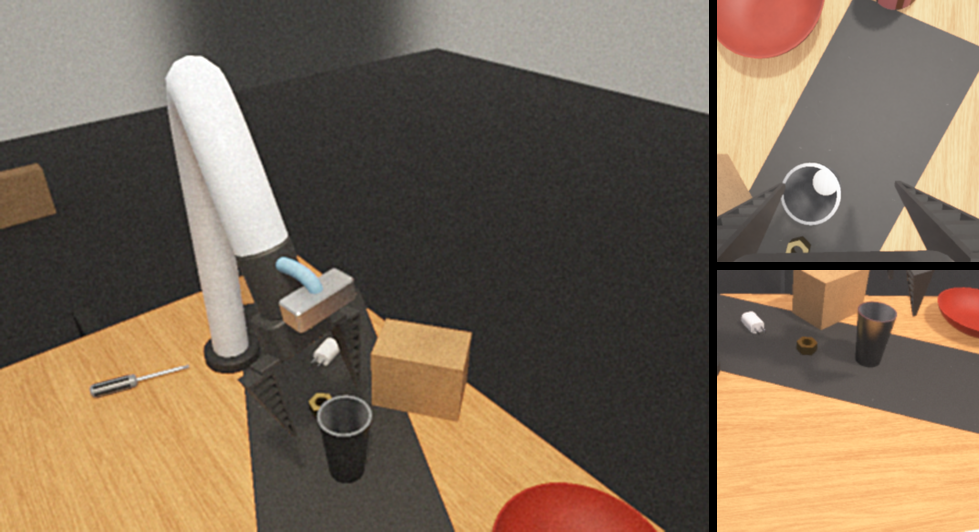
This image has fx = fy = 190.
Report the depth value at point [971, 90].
About 30.4 centimetres.

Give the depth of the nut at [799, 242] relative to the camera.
About 27.2 centimetres.

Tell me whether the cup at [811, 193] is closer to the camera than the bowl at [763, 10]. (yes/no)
Yes.

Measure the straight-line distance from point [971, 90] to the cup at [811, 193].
About 28.2 centimetres.

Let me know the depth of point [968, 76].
About 30.6 centimetres.

